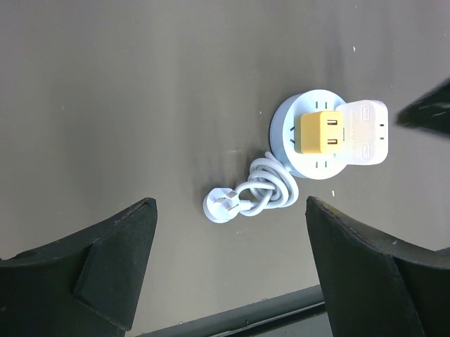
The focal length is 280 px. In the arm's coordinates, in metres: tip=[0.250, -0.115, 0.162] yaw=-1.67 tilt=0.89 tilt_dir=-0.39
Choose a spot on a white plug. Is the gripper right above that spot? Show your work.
White plug: at (364, 144)
Where the gripper would land: (184, 183)
Offset right in the picture ~ 0.165 m
Offset up in the picture ~ 0.040 m
Picture right, in the arm's axes = (cos(yaw), sin(yaw)) = (cos(-1.67), sin(-1.67)) = (-0.099, -0.995)
Picture up, in the arm's axes = (-sin(yaw), cos(yaw)) = (0.995, -0.099)
Move = offset right * picture right + offset up * picture up = 0.165 * (-0.099, -0.995) + 0.040 * (0.995, -0.099) = (0.023, -0.168) m
Goal = tip + move = (0.250, -0.115) + (0.023, -0.168) = (0.273, -0.283) m
Length of the move = sqrt(0.023**2 + (-0.168)**2) = 0.170 m
Lined up (within 0.02 m)? 0.170 >= 0.02, so no
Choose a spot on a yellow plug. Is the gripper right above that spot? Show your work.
Yellow plug: at (319, 130)
Where the gripper would land: (184, 183)
Offset right in the picture ~ 0.113 m
Offset up in the picture ~ 0.051 m
Picture right, in the arm's axes = (cos(yaw), sin(yaw)) = (cos(-1.67), sin(-1.67)) = (-0.099, -0.995)
Picture up, in the arm's axes = (-sin(yaw), cos(yaw)) = (0.995, -0.099)
Move = offset right * picture right + offset up * picture up = 0.113 * (-0.099, -0.995) + 0.051 * (0.995, -0.099) = (0.040, -0.117) m
Goal = tip + move = (0.250, -0.115) + (0.040, -0.117) = (0.290, -0.232) m
Length of the move = sqrt(0.040**2 + (-0.117)**2) = 0.124 m
Lined up (within 0.02 m)? 0.124 >= 0.02, so no
